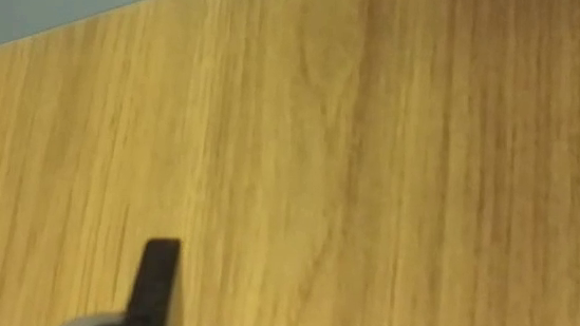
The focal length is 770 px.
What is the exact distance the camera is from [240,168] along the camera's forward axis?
0.24m

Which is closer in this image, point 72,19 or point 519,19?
point 519,19

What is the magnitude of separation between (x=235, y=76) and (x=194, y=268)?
63mm

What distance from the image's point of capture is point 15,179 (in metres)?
0.31

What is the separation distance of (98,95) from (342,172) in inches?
4.68

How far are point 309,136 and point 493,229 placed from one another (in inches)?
2.46

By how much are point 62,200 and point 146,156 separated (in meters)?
0.04

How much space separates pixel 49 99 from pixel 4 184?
1.56 inches

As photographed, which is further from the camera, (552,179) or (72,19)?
(72,19)

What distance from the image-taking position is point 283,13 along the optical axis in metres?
0.25

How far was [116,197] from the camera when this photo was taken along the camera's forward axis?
26.6cm

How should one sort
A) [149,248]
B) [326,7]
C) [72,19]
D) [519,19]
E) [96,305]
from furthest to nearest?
[72,19] > [96,305] > [326,7] > [519,19] > [149,248]

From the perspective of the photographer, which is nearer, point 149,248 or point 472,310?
point 149,248

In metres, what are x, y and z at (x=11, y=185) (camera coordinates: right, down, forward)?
(-0.113, 0.009, 0.307)

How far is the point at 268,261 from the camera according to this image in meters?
0.22

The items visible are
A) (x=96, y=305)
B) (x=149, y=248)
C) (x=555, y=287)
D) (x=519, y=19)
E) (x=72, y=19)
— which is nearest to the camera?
(x=149, y=248)

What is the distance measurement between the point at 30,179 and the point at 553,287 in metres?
0.20

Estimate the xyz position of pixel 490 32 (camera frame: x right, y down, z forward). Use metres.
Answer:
(0.051, -0.033, 0.201)

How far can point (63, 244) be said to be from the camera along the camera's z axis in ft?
0.91

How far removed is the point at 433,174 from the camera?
7.83 inches

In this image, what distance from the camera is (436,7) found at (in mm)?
213

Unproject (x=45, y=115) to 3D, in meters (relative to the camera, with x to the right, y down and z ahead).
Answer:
(-0.099, -0.019, 0.308)

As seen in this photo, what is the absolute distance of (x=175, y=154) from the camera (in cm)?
25.6
